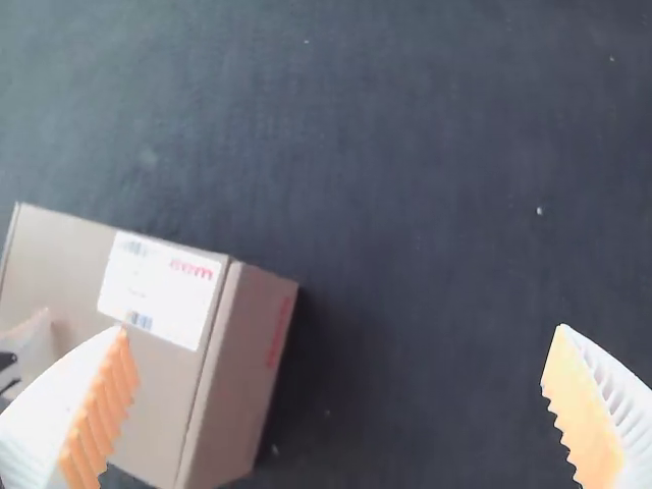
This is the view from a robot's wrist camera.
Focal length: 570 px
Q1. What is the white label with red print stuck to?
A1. The white label is stuck to a cardboard box.

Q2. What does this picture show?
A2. A cardboard box with a white label lies on a dark surface, with the white and orange ridged fingers of a gripper at the lower left and lower right.

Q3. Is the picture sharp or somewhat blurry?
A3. The picture is somewhat blurry, and small print in it can't be read clearly.

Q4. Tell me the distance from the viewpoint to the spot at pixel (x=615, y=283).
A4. 29.3 cm.

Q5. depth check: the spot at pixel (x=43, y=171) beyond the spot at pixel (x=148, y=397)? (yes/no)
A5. Yes.

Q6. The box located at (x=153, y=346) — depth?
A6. 26.2 cm.

